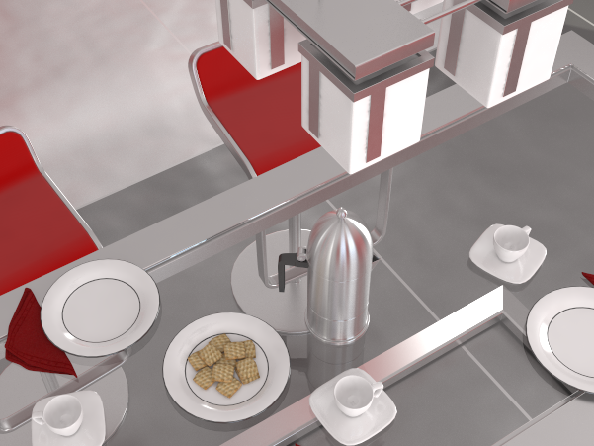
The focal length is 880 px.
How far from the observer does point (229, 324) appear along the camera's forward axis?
154 cm

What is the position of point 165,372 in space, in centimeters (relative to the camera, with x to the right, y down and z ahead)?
(-22, 25, 147)

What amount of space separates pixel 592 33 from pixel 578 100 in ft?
6.43

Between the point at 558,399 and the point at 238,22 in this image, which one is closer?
the point at 238,22

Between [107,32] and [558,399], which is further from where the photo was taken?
[107,32]

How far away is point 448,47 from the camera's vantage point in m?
1.07

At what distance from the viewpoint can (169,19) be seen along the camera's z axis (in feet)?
12.6

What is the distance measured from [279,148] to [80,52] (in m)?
1.79

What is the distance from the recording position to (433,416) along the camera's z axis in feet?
4.71

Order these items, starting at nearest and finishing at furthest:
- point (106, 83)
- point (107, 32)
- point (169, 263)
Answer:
point (169, 263)
point (106, 83)
point (107, 32)

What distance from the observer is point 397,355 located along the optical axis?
1509 millimetres

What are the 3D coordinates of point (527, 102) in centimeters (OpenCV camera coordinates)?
(50, -26, 193)

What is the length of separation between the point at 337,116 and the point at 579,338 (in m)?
0.79

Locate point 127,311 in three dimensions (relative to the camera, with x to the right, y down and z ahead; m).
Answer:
(-0.30, 0.16, 1.57)

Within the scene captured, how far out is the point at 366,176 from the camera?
1788 millimetres

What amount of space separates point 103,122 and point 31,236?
1.43 meters

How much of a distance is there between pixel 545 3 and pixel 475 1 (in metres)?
0.09

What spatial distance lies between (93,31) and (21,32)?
12.8 inches

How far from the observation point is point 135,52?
3.67 meters

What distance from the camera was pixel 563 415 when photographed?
1.44 m

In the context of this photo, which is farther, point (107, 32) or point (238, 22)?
point (107, 32)

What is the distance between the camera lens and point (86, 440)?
1.39 m

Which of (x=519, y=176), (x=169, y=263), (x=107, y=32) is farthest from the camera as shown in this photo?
(x=107, y=32)
